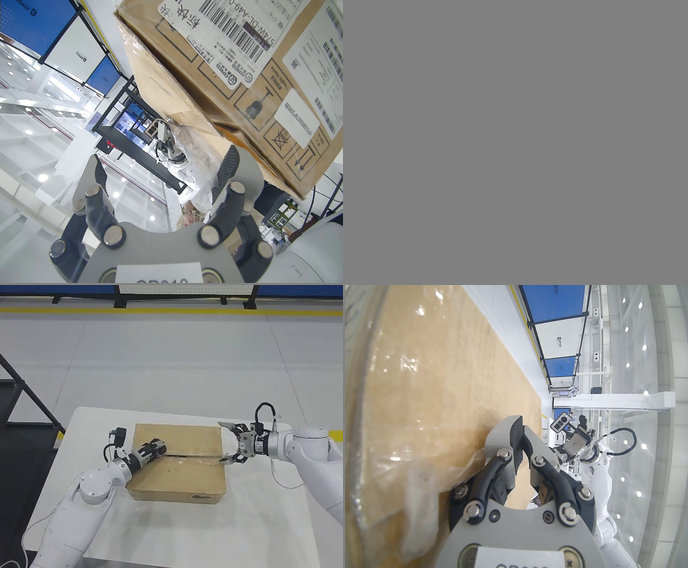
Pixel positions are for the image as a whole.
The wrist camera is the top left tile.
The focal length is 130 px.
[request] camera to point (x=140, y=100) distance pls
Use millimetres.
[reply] Its depth is about 839 millimetres.
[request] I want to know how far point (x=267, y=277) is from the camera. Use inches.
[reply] I'd say 14.4 inches.
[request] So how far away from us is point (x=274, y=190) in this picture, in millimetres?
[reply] Approximately 785 millimetres.
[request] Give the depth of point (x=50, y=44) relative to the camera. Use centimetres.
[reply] Looks like 175.7 centimetres.
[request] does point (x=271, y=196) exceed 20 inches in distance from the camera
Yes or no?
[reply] yes
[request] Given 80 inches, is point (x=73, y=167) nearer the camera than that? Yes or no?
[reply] no
